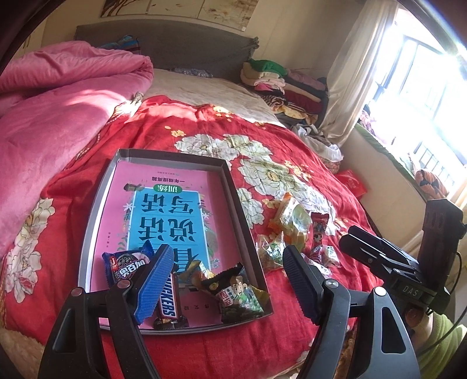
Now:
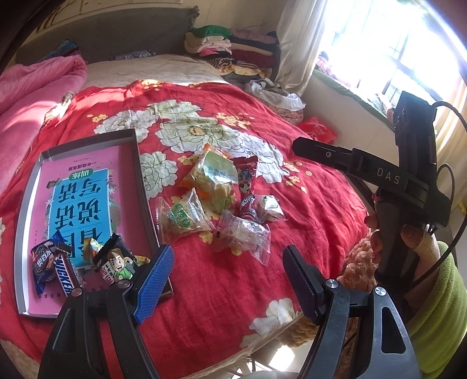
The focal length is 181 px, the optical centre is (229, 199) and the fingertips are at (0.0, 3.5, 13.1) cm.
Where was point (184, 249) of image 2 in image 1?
[271, 280]
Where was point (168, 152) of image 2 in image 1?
[253, 191]
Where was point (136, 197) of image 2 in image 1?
[231, 228]
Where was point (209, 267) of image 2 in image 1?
[288, 297]
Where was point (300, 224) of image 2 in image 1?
[347, 271]
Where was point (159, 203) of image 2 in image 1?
[258, 240]
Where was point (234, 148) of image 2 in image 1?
[305, 200]
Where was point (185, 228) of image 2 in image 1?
[278, 264]
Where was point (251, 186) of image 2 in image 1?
[322, 237]
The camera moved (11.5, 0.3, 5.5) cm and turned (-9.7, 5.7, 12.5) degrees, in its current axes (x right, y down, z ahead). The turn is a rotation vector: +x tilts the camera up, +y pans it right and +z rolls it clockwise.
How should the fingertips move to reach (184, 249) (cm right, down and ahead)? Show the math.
Same point in image 1: (271, 280)
Lens distortion: too large to triangulate
Estimated depth ≈ 21.6 cm
Right of the camera ≈ -5.7 cm
Down from the camera ≈ 6.3 cm
From the fingertips = (right, down, depth) - fingertips = (-5.7, 6.3, 21.6) - (0.0, 3.5, 13.1) = (-5.7, 2.8, 8.5) cm
Between the fingers? no
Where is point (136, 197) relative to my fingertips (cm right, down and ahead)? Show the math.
Same point in image 1: (231, 228)
Lens distortion: too large to triangulate
Estimated depth ≈ 24.0 cm
Right of the camera ≈ -13.8 cm
Down from the camera ≈ -0.4 cm
From the fingertips = (right, down, depth) - fingertips = (-13.8, -0.4, 24.0) - (0.0, 3.5, 13.1) = (-13.8, -3.9, 10.9) cm
Between the fingers? no
